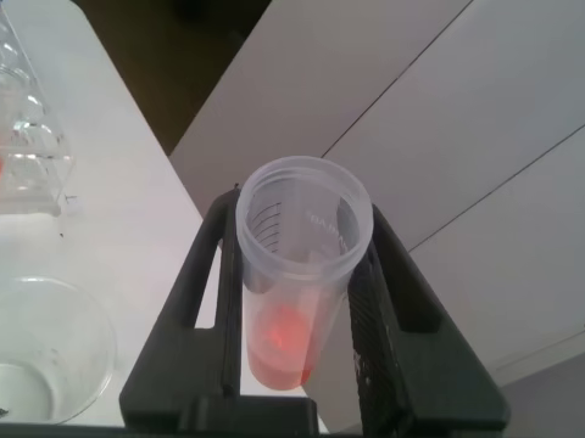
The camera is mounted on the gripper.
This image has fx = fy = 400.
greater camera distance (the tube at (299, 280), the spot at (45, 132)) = spot at (45, 132)
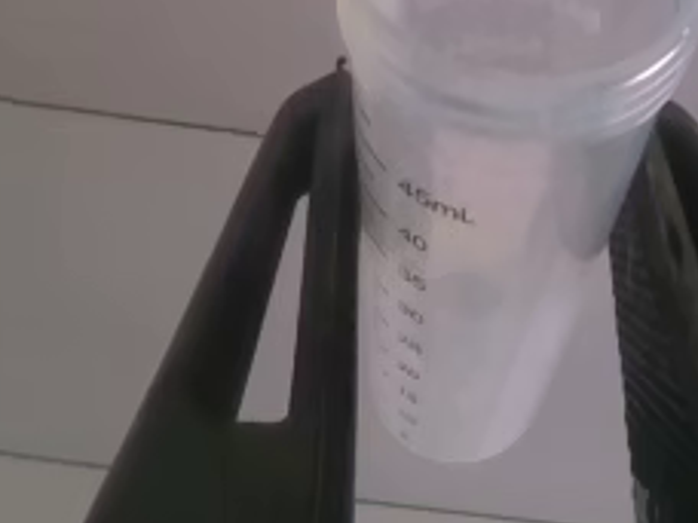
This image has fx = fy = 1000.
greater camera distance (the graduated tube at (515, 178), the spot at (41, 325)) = spot at (41, 325)
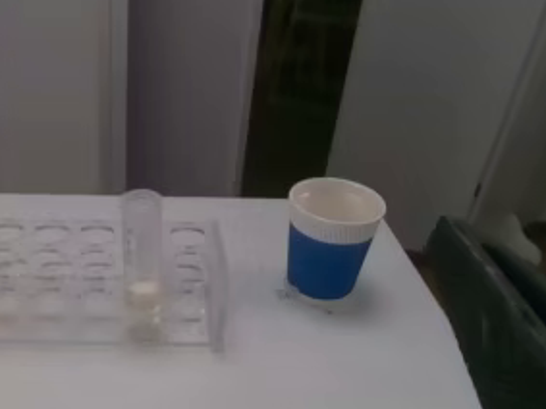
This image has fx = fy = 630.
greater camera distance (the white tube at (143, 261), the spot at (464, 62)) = spot at (464, 62)
